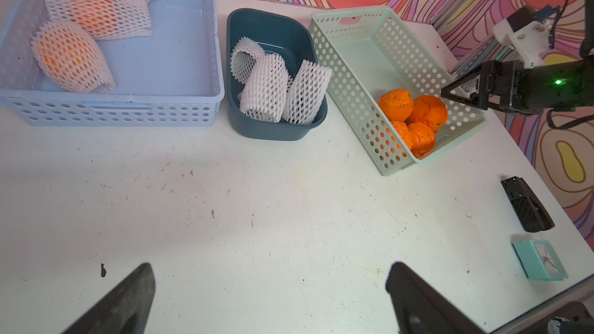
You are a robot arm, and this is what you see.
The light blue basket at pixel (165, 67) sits 41cm from the gripper's fingertips.
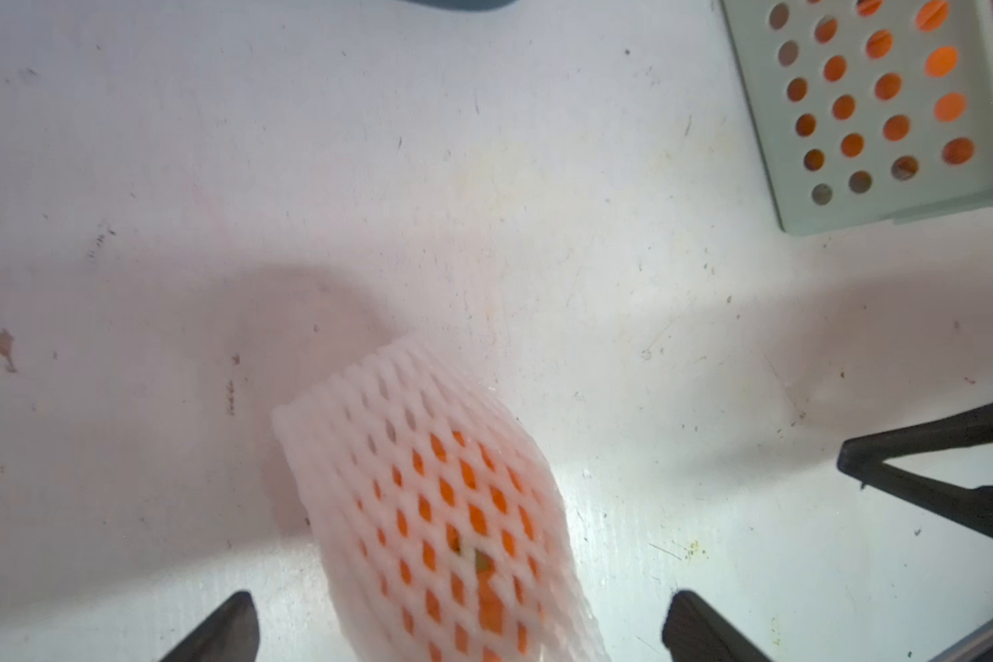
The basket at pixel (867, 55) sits 23cm from the gripper's fingertips.
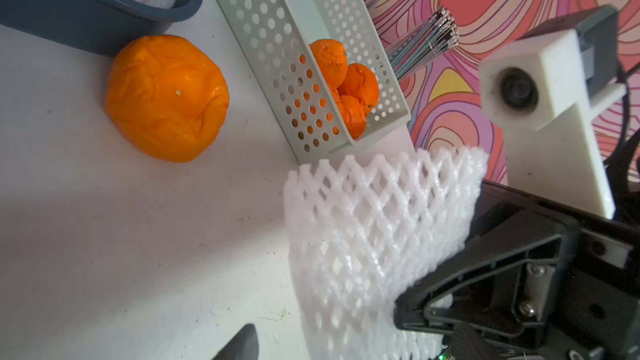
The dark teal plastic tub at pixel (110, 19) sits 21cm from the gripper's fingertips.
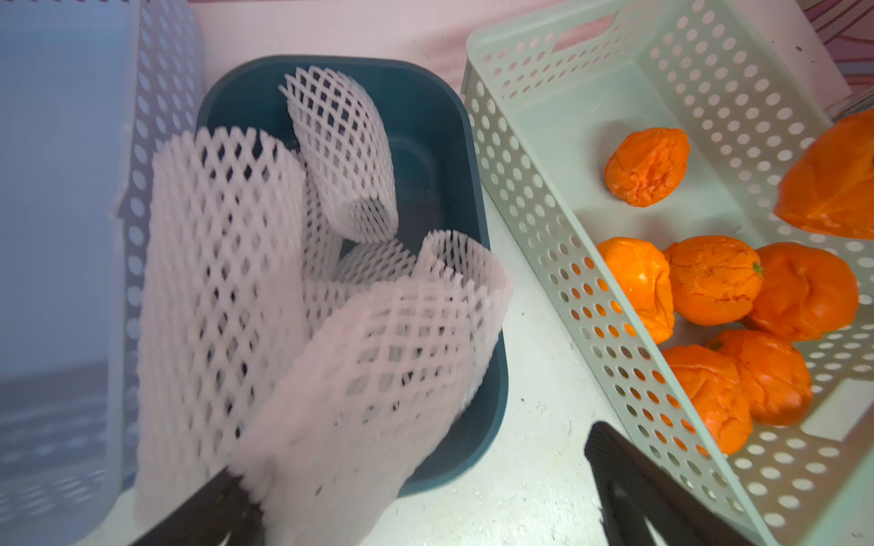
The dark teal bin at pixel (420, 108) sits 21cm from the gripper's fingertips.
